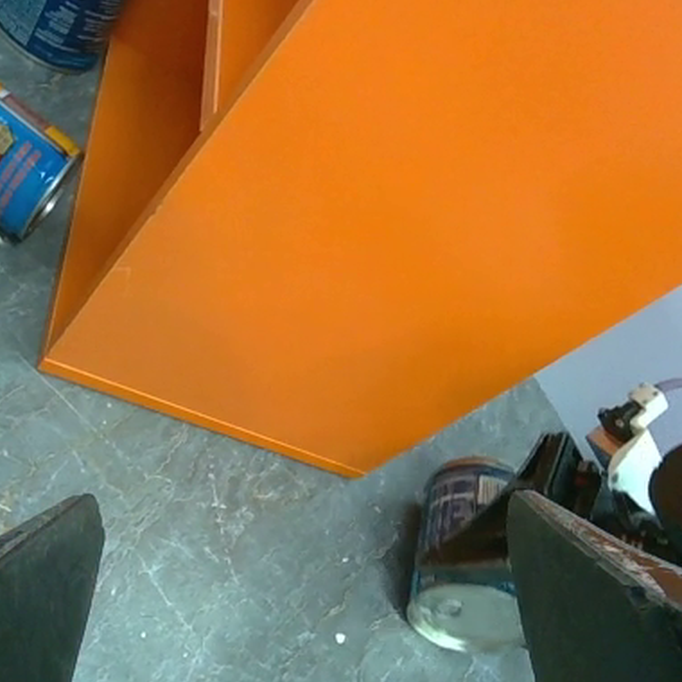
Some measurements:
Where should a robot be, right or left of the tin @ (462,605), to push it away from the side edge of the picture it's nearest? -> right
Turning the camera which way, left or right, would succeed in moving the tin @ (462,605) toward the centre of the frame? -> right
